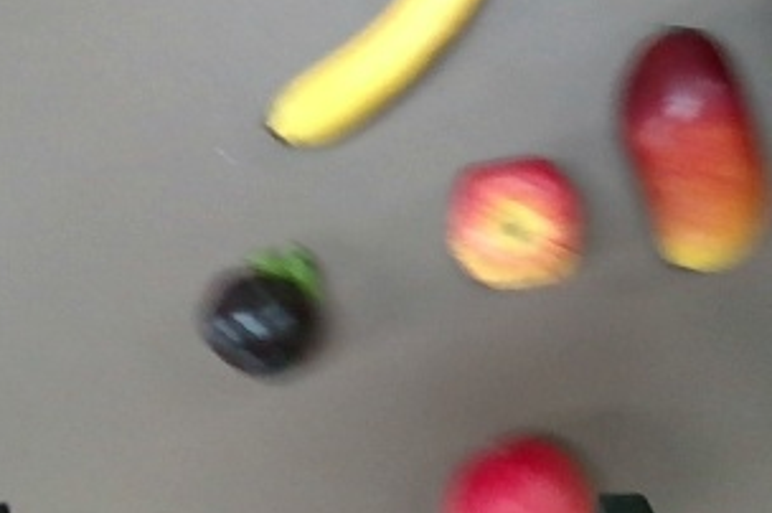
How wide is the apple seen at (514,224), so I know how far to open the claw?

My estimate is 6.6 centimeters.

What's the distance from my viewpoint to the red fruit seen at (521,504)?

I'd estimate 48.9 centimeters.

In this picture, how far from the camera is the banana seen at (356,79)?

It's roughly 51.6 centimeters from the lens.

